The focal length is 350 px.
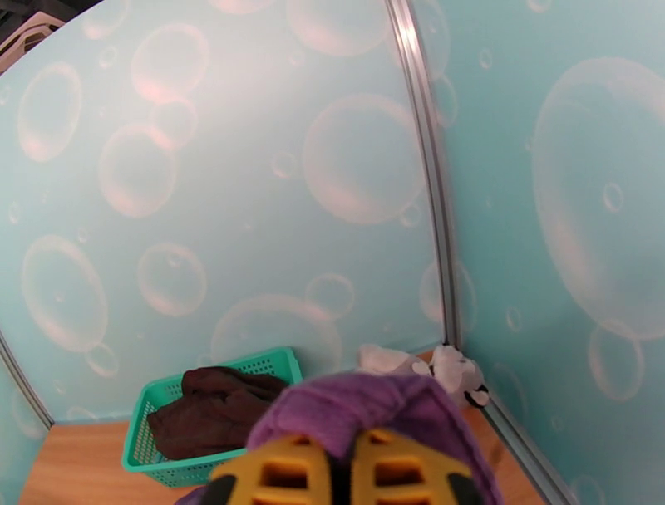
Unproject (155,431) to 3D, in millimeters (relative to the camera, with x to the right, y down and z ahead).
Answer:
(-349, 317, 522)

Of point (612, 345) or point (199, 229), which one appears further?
point (199, 229)

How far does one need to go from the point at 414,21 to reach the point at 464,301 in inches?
22.36

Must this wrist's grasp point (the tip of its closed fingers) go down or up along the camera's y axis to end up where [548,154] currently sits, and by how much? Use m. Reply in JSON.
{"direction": "up", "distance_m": 0.175}

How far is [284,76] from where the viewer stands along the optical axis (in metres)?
0.545

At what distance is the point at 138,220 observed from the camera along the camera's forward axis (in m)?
0.581

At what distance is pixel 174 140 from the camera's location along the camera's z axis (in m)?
0.548

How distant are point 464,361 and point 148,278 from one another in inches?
24.05

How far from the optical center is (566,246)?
0.352m

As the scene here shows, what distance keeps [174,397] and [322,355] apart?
1.121 feet

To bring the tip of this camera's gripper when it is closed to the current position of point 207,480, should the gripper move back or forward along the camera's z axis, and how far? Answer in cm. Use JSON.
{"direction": "back", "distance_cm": 3.3}

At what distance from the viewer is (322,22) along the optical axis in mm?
519

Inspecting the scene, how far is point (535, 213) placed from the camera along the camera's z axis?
39.9 cm

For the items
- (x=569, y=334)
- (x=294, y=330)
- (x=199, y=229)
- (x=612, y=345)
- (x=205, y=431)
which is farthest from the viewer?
(x=294, y=330)

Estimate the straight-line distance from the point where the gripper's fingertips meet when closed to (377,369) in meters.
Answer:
0.474

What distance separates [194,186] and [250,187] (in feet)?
0.344

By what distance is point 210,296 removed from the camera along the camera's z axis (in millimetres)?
652

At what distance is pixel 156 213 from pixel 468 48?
603 millimetres

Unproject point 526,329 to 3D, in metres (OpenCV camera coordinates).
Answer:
(0.287, 0.104, 0.477)

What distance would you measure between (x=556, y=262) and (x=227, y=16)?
0.665m

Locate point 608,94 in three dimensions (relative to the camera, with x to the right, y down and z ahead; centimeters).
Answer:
(25.3, -15.8, 21.8)

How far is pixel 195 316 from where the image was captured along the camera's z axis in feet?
2.165

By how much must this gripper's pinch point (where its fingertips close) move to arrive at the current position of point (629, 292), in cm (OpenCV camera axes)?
(29.3, -1.7, 16.7)

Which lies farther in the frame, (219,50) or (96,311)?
(96,311)

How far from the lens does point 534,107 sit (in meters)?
0.336

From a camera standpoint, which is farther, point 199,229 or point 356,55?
point 199,229

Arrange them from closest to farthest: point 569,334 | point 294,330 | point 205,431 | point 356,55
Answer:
point 569,334 → point 205,431 → point 356,55 → point 294,330
